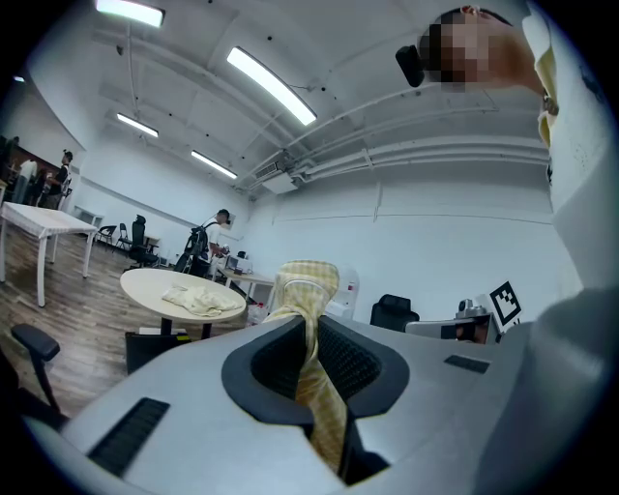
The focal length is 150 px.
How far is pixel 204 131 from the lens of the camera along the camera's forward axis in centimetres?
265.3

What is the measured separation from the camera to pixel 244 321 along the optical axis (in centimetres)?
237.1

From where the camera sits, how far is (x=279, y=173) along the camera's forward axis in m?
3.21

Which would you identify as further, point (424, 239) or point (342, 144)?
point (342, 144)

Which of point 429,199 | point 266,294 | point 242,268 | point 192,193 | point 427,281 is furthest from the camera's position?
point 192,193

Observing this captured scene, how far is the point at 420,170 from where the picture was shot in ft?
6.10

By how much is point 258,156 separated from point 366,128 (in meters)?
2.81

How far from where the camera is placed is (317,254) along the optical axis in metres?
2.65

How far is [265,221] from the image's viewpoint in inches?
175.07

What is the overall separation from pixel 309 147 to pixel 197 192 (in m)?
3.89

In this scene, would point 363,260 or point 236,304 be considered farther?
point 363,260

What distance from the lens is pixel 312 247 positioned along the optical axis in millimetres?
2792

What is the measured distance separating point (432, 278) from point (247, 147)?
446.6 centimetres

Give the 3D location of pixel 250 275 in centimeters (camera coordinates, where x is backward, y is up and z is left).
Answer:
(-294.5, -67.6, 126.2)

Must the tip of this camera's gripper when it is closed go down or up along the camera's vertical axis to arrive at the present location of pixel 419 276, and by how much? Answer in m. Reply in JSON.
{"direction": "down", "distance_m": 0.351}

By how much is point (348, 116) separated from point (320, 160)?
121.2 cm

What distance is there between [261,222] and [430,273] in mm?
4509

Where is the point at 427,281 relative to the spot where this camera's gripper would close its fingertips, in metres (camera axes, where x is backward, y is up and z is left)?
(-1.296, -0.397, -1.370)

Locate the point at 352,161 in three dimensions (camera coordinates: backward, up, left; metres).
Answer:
(-2.213, 1.374, -0.728)

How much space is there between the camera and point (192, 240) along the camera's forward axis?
1904mm

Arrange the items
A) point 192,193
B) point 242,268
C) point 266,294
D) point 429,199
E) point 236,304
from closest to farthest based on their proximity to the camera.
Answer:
point 236,304 < point 429,199 < point 242,268 < point 266,294 < point 192,193

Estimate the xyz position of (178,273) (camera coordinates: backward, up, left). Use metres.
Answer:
(-1.323, -0.341, 1.497)

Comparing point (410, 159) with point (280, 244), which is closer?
point (410, 159)

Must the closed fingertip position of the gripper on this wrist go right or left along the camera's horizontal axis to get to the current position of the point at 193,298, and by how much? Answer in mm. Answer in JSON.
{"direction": "left", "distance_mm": 758}

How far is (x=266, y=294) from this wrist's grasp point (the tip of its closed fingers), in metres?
3.54

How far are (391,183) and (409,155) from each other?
0.65 m

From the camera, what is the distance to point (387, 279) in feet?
5.68
